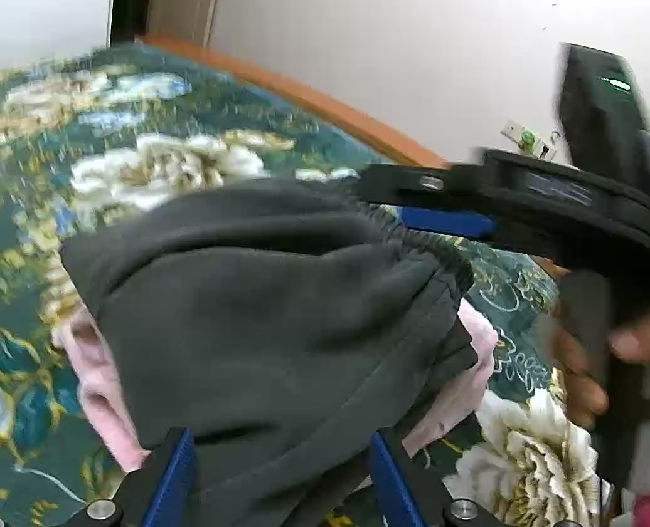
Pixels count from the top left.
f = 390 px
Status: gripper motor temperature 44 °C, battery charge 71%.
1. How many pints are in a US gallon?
There are 8 pints in a US gallon.
2. Between the folded pink garment at (99,389) and the spot at (72,149), how far is it (inches)? Tell me briefly.
Estimated: 18.2 inches.
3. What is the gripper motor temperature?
44 °C
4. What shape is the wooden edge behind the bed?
Long and gently curved
5. how far past the folded pink garment at (99,389) is the spot at (53,366), depth-wise
I need it in inches. Tell me briefly.
Close to 2.2 inches.
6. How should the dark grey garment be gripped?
Pinch a fabric fold gently
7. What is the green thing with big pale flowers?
A floral bed covering
